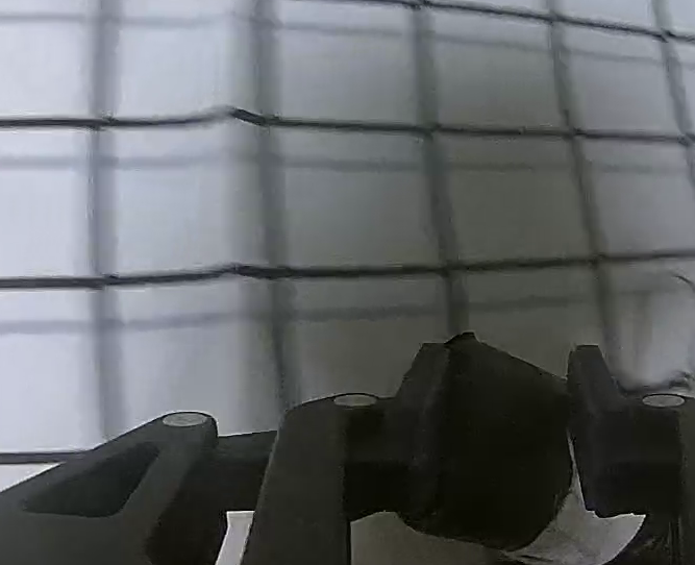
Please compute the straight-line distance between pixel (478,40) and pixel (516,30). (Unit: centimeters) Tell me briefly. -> 1.5 cm or so.
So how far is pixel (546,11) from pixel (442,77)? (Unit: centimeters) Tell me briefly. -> About 4.8 cm.
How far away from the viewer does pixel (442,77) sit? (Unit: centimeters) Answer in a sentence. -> Pixel (442,77) sits about 21.5 cm away.
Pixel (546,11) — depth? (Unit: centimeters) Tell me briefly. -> Roughly 23.1 cm from the viewpoint.
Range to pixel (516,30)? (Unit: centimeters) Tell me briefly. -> About 22.6 cm.
